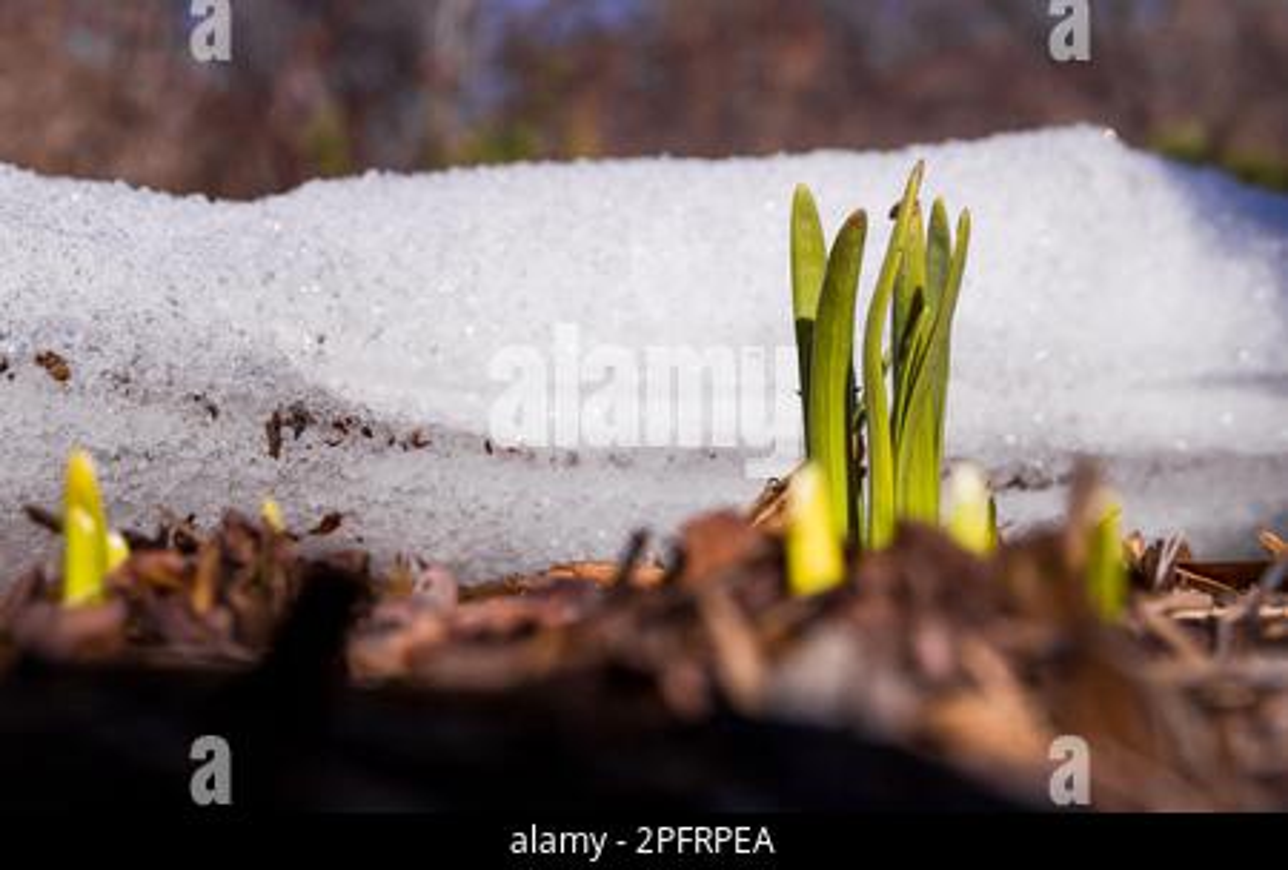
The spot at [1169, 253] or the pointed green leaf near [837, 367], farther from camera?
Answer:
the spot at [1169, 253]
distance camera the green sprout near [888, 362]
Answer:
approx. 65.1 centimeters
What is the depth value of the spot at [525, 227]?
Answer:
approx. 78.1 centimeters
Let me know the depth of the spot at [350, 436].
Answer:
approx. 72.3 centimeters
How far off is the spot at [613, 267] from whoever took this picture?
Answer:
approx. 78.1 centimeters
